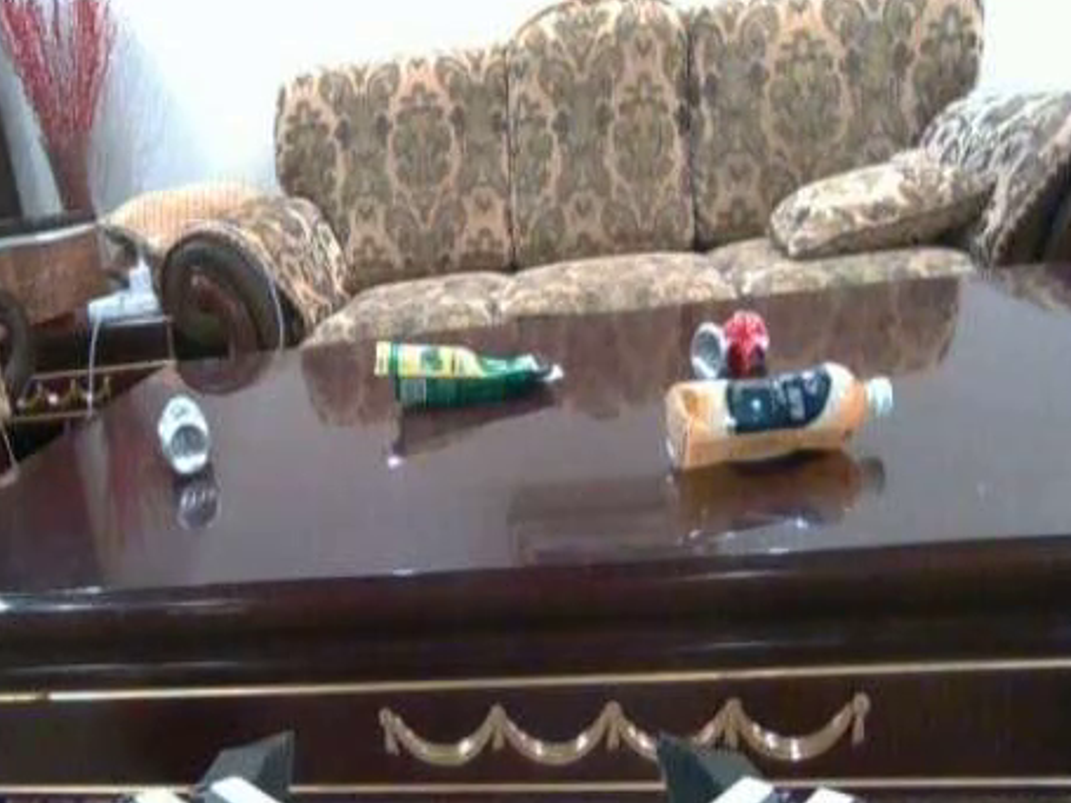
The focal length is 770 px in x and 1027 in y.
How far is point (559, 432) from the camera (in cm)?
95.2
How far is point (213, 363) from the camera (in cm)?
150.5
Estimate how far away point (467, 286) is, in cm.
213.7
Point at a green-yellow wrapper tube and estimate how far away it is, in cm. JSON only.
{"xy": [434, 375], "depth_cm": 105.2}
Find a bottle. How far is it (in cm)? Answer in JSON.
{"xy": [752, 420], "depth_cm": 74.3}
